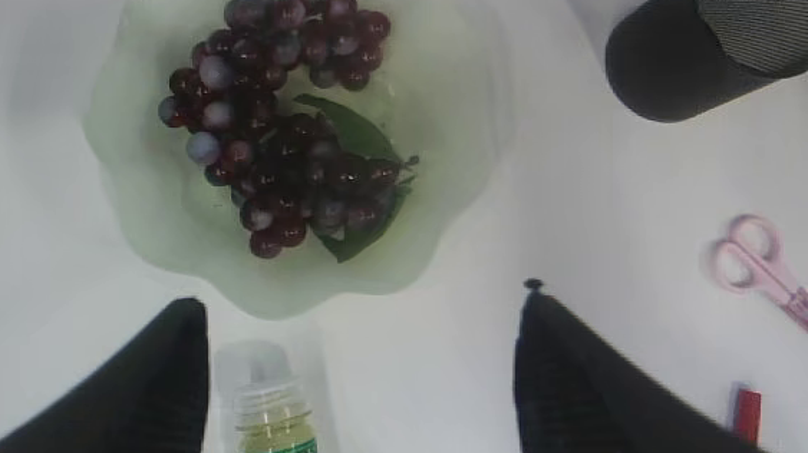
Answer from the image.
**Question:** how far till the fingertips are even with the bottle at x=273, y=450
**Answer:** 7.0 in

**Question:** What left-right and up-down translation of the end effector aligns it with the bottle at x=273, y=450, leaving depth alone?
**Answer:** 1.6 in to the left, 7.4 in down

